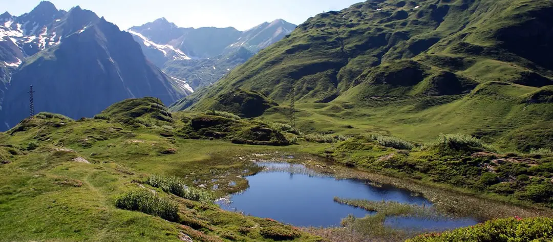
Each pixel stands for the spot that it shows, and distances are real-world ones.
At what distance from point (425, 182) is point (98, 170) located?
63034mm

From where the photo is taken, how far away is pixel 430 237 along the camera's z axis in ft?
81.8

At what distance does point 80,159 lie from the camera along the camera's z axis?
62.1m

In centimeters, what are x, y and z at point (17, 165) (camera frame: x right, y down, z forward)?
(-4548, 772, 5497)

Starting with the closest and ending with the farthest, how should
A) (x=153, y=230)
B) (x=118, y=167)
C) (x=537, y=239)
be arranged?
1. (x=537, y=239)
2. (x=153, y=230)
3. (x=118, y=167)

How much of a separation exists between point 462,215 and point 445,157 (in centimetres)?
2579

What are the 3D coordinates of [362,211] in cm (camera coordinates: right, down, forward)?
(1380, 1441, 5012)

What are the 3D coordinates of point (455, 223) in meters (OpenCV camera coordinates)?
(25.44, 14.63, 44.56)

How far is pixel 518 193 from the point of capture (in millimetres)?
54125

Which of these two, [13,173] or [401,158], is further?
[401,158]

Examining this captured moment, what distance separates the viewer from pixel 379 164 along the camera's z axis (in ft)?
259

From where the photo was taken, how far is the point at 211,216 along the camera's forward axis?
40.1 meters

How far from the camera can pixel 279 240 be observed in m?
34.9

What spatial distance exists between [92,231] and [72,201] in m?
8.78

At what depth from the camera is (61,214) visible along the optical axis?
1245 inches

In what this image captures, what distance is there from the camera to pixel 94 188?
43531mm

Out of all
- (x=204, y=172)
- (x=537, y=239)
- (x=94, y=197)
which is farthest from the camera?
(x=204, y=172)

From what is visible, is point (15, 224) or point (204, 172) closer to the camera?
point (15, 224)

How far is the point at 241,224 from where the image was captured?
38.0m

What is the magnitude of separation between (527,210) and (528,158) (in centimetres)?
1901

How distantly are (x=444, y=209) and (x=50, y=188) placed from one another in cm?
5683

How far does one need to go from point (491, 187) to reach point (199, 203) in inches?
2061

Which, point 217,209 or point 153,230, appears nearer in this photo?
point 153,230
